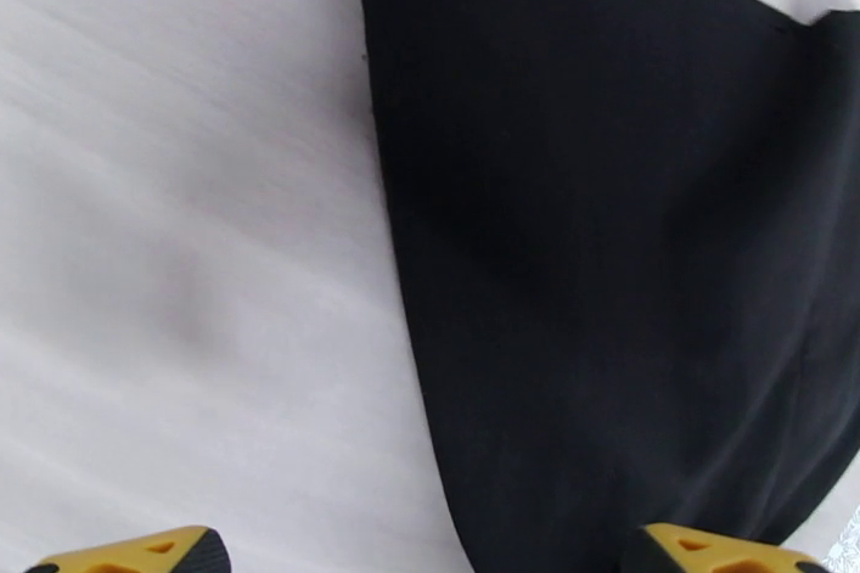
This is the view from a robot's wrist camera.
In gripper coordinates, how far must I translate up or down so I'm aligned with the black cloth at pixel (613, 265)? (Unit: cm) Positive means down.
-2.8
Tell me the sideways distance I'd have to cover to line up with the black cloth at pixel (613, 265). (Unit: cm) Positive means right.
6.4
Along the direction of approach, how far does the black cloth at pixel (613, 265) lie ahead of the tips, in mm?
89
